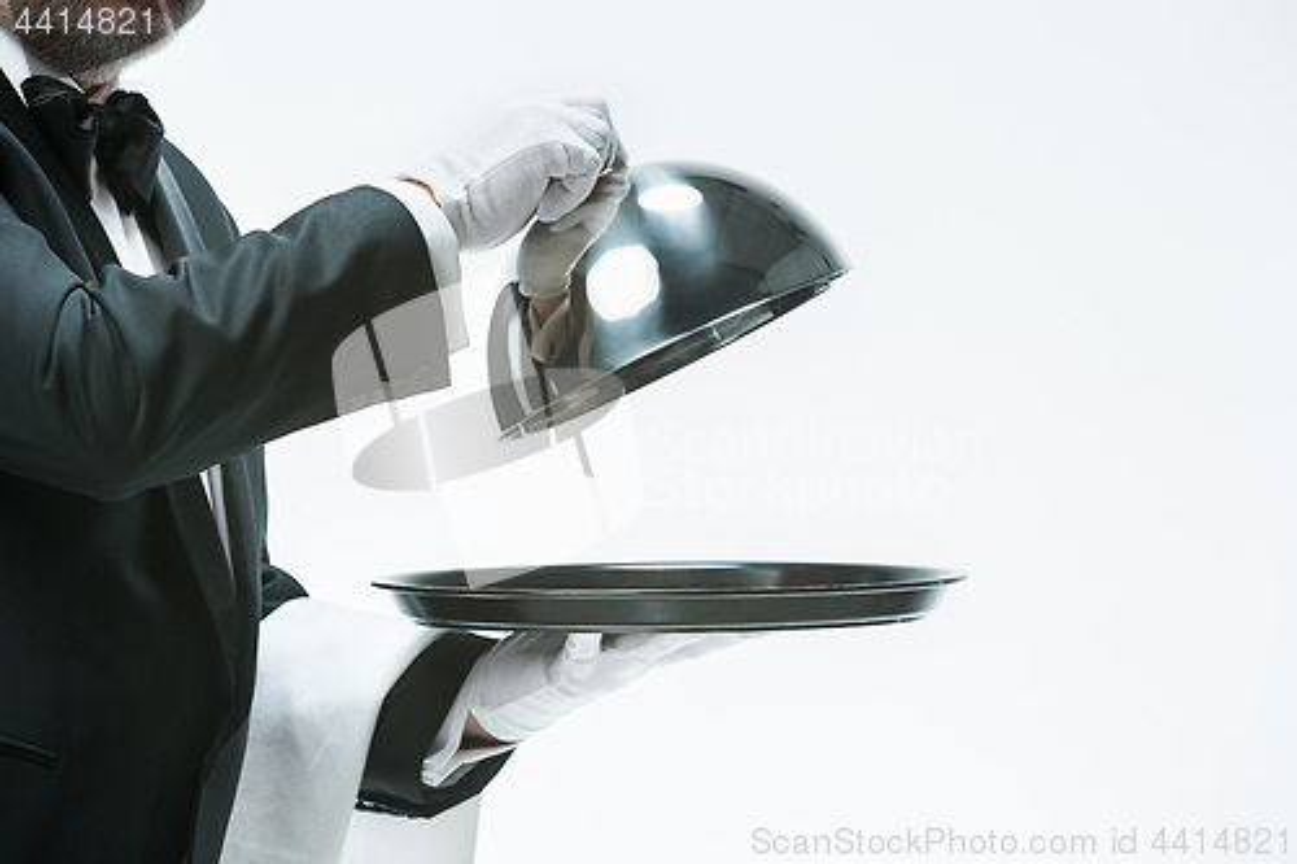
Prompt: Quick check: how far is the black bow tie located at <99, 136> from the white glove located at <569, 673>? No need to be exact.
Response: That's roughly 19 inches.

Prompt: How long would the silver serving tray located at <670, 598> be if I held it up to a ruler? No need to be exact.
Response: Roughly 13 inches at its longest.

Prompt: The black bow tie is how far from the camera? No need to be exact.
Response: I'd say 47 inches.

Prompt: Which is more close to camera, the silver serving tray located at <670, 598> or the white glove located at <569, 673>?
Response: The silver serving tray.

